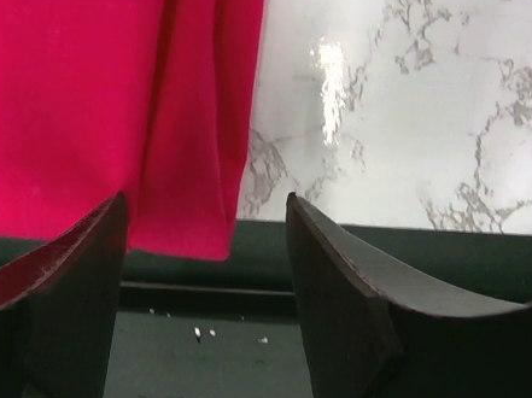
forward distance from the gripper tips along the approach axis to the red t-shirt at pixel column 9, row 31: 2 in
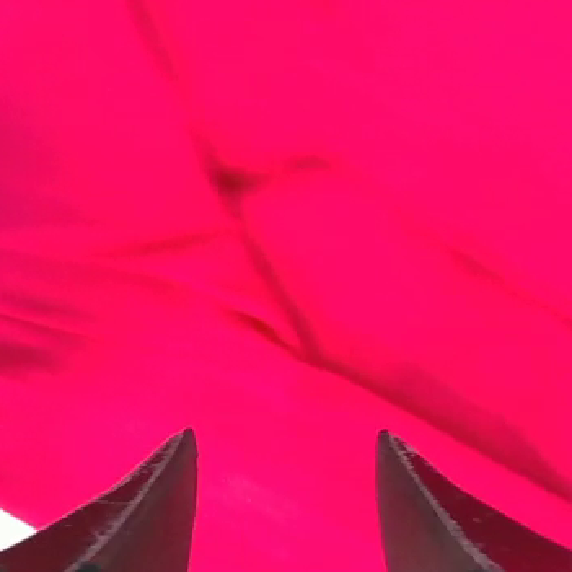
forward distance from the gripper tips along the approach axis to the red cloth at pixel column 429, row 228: 3 in
